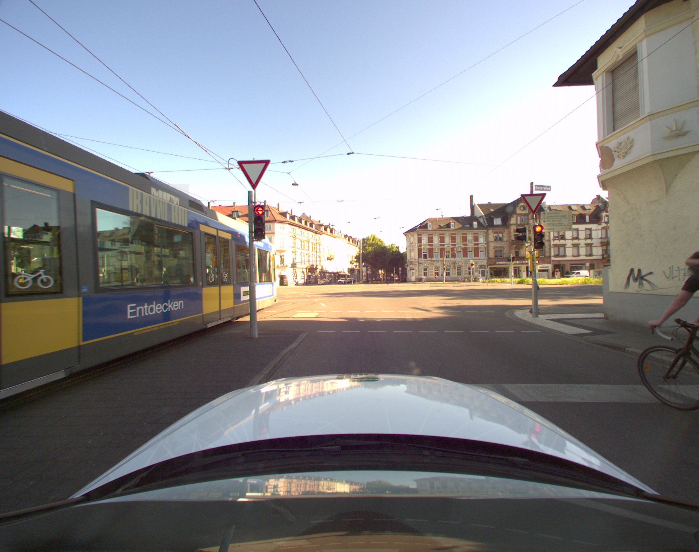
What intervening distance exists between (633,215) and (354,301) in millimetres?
11296

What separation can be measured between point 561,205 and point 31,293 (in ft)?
254

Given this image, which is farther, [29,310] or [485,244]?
[485,244]

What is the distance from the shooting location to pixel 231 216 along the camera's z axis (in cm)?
864

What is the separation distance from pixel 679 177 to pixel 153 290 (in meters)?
11.2

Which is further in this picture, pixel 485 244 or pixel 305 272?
pixel 305 272

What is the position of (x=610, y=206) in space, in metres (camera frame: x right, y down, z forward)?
(7.34, -1.90, 7.48)

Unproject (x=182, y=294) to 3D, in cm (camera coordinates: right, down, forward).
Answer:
(-353, 41, 539)

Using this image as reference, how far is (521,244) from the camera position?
5645 centimetres

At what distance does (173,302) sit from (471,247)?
60.0m

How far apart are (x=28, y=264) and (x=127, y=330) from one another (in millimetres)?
1439

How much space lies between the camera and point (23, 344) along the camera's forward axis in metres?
2.79

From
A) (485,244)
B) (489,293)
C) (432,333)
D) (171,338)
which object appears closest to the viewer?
(171,338)

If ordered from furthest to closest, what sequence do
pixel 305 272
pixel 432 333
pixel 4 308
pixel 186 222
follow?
pixel 305 272
pixel 432 333
pixel 186 222
pixel 4 308

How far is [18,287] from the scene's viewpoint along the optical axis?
2754 millimetres

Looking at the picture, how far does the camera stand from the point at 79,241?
3393mm

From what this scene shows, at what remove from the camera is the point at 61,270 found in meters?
3.21

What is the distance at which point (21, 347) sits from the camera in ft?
9.09

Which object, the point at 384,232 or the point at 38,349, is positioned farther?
the point at 384,232

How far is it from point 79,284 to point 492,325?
895 cm

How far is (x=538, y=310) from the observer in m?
10.2

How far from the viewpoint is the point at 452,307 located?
39.3ft

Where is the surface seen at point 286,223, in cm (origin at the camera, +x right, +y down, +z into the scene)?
(-1542, -1144, 5938)
